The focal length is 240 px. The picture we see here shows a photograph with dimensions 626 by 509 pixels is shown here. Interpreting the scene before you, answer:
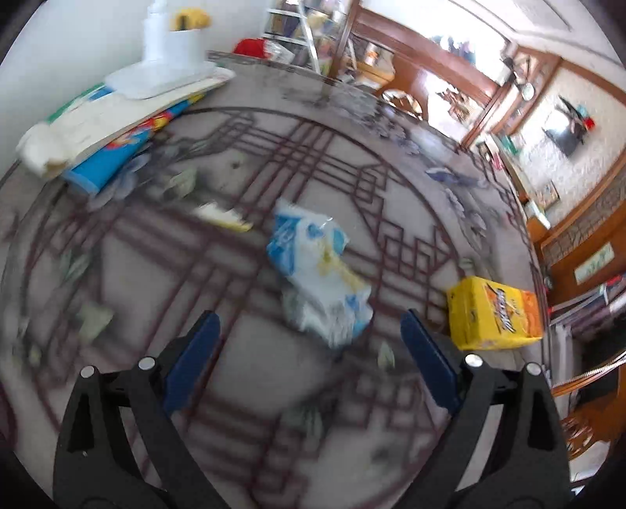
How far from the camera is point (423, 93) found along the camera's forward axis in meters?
0.428

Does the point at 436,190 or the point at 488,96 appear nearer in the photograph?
the point at 436,190

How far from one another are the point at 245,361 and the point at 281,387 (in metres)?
0.026

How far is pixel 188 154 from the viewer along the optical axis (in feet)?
0.664

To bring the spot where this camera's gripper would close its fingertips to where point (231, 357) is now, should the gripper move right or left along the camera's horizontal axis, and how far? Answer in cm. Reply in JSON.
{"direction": "left", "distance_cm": 4.7}

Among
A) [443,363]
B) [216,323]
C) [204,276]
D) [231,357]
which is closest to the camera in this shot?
[443,363]

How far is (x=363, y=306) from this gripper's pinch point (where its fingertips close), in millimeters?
30

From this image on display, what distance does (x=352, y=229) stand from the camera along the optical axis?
0.203 metres

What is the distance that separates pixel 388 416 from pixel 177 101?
36.7 centimetres

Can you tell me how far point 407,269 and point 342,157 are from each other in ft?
0.471

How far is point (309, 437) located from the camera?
0.109m

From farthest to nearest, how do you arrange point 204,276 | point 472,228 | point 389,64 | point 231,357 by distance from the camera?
point 389,64, point 472,228, point 204,276, point 231,357

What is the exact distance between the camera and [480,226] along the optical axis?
0.274 meters

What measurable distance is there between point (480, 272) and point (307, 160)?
9.04 inches

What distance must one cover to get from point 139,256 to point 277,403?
134 millimetres

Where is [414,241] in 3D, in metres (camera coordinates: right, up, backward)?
(0.099, 0.004, -0.217)

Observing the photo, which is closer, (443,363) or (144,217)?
(443,363)

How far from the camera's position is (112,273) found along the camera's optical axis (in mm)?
126

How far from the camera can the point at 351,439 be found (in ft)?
0.369

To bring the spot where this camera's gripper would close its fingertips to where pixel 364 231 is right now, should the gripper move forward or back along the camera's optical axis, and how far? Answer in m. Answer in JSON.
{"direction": "forward", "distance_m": 0.074}

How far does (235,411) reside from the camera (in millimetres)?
108

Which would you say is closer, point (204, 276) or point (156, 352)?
point (156, 352)

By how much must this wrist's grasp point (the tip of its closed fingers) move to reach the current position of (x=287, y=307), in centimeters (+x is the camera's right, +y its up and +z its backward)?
(-1.5, -0.5, -2.2)

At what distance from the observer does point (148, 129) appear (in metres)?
0.192

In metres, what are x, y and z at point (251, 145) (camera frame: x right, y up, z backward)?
(-0.062, 0.105, -0.231)

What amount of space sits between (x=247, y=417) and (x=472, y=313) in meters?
0.172

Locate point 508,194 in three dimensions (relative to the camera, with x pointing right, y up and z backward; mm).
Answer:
(439, 113, -393)
